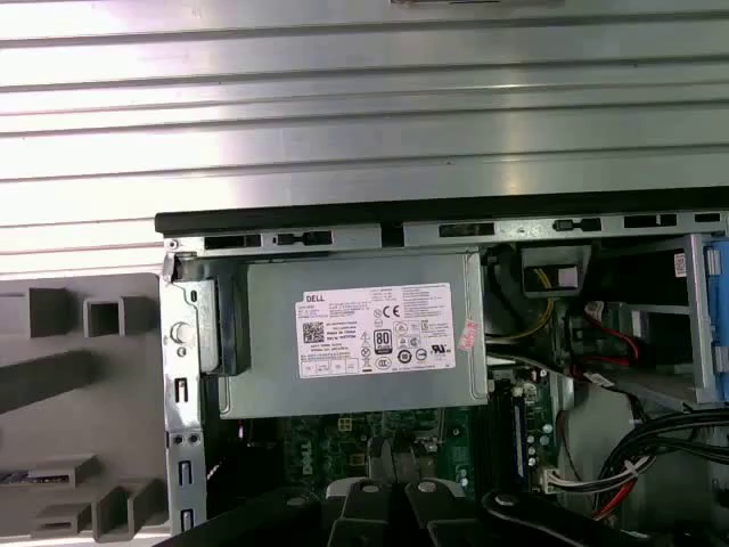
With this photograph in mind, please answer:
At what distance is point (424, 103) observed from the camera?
39.0cm

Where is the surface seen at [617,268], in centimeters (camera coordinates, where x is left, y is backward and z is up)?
(-16.8, -29.5, 0.8)

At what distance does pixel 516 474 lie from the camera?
34.8 cm

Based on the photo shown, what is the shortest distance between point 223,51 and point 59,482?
1.228 ft

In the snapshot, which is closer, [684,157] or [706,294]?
[706,294]

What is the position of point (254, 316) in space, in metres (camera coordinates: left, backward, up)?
(0.054, -0.223, -0.018)

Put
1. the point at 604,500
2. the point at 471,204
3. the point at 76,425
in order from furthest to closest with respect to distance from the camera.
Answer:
the point at 76,425, the point at 604,500, the point at 471,204

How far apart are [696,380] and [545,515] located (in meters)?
0.195

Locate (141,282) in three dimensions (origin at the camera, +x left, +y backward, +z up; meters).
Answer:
(0.185, -0.377, -0.002)

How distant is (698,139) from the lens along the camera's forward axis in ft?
1.288

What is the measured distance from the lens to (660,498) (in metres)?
0.383

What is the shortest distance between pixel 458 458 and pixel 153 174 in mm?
348

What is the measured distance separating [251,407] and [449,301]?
0.365 feet

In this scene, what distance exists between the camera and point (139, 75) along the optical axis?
386 millimetres

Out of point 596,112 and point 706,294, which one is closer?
point 706,294

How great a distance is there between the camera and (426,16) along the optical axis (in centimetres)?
39.1

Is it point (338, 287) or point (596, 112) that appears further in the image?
point (596, 112)

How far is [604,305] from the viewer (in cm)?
30.7

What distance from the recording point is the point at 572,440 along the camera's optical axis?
1.229 ft

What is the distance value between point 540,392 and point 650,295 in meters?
0.134

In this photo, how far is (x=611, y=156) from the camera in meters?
0.391

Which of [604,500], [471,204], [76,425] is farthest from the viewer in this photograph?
[76,425]

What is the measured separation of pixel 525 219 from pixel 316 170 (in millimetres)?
216
